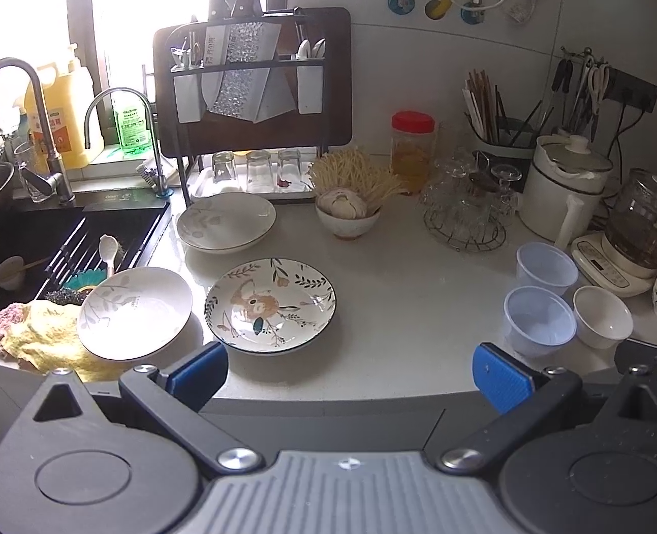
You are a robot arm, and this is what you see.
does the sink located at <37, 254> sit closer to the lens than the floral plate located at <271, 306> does No.
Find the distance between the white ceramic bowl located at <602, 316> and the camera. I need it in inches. 20.5
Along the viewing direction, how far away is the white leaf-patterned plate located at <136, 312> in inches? 20.9
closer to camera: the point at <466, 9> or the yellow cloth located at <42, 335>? yellow cloth located at <42, 335>
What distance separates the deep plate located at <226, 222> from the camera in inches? 28.5
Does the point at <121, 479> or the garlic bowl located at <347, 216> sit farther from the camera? garlic bowl located at <347, 216>
